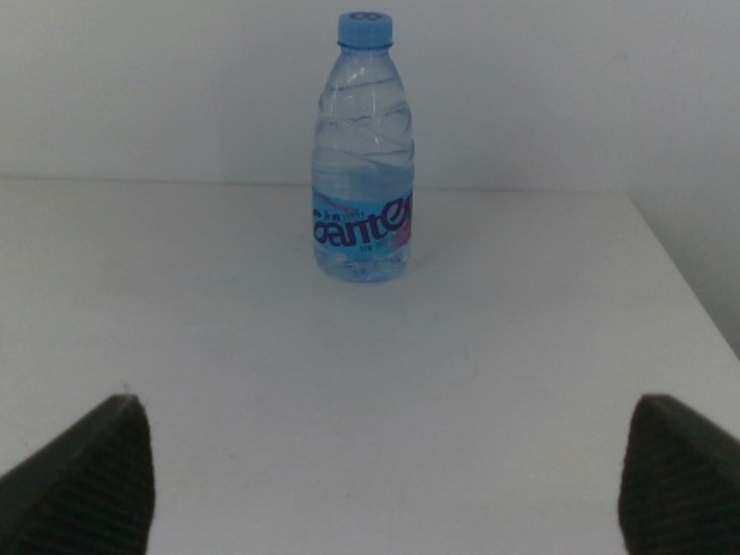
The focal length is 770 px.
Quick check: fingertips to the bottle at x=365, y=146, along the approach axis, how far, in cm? 36.7
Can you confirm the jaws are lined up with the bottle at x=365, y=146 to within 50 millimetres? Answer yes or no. Yes
